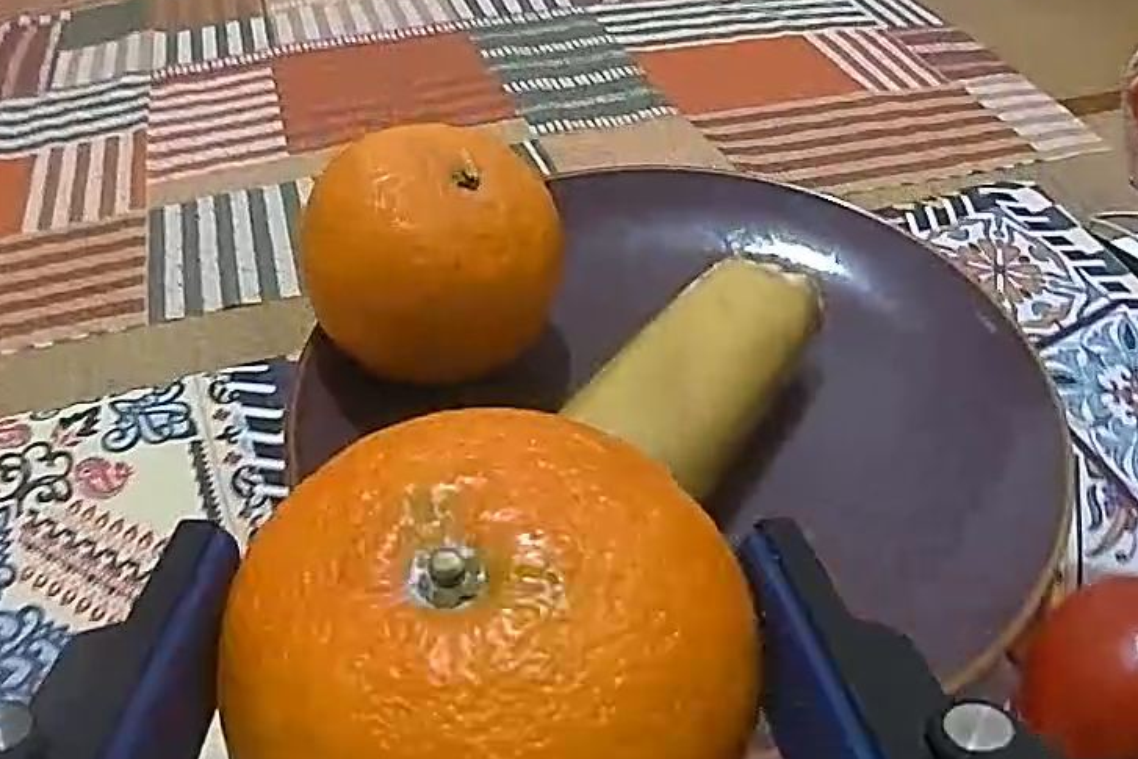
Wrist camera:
Which is closer to the camera if you compare the brown plate and the big orange at (486, 634)? Tell me briefly.
=> The big orange.
Which is closer to the camera if you compare the red tomato and the small orange at (424, 232)? Tell me briefly.
=> The red tomato.
From this photo, how wide is the small orange at (424, 232)? (in inches) Tell me briefly.
=> 2.5 inches or so.
